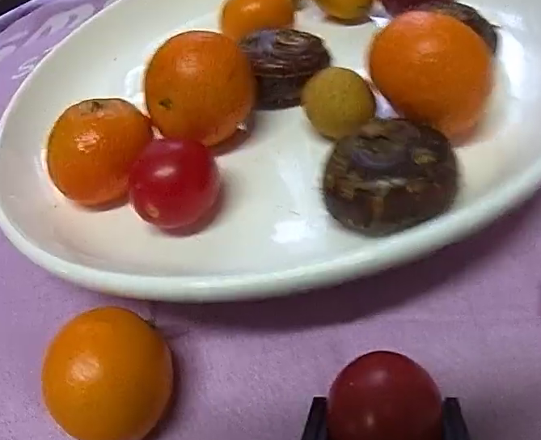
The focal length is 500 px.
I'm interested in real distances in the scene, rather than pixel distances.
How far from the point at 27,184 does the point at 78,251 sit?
0.05 meters

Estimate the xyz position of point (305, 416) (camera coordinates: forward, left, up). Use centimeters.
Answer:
(12.6, -0.8, -5.2)

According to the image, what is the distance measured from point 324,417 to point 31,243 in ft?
0.34

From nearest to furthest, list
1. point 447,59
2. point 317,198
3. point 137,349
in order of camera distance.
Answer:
1. point 137,349
2. point 447,59
3. point 317,198

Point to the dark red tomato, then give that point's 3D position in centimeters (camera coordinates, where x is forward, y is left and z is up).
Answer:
(383, 412), at (9.7, -2.3, -4.0)

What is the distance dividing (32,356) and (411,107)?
15.5 cm

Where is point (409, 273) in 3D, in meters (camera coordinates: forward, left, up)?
(0.147, -0.042, -0.016)

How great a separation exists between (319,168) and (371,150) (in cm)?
3.6

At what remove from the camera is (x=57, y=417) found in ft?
0.39

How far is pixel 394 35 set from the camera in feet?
0.50

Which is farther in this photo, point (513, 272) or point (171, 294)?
point (513, 272)

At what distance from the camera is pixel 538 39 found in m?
0.19

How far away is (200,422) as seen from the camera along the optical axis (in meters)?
0.13

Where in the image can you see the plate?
(259, 213)

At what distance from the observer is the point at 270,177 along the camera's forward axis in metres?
0.18

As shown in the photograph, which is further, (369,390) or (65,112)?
(65,112)

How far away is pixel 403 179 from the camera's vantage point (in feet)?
0.44

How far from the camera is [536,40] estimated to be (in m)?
0.19

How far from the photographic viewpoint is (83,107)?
177mm
